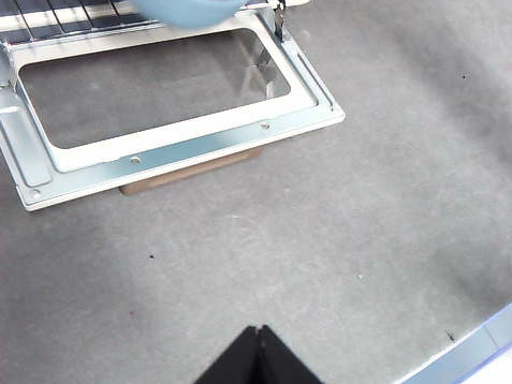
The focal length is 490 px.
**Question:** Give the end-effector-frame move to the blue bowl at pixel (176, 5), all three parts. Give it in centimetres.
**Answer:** 6 cm to the left, 11 cm up, 26 cm forward

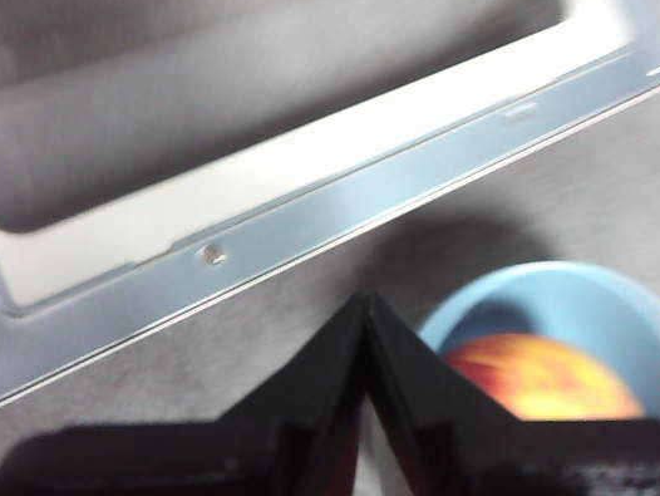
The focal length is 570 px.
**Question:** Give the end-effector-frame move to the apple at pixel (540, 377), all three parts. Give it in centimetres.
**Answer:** 6 cm to the right, 4 cm down, 3 cm forward

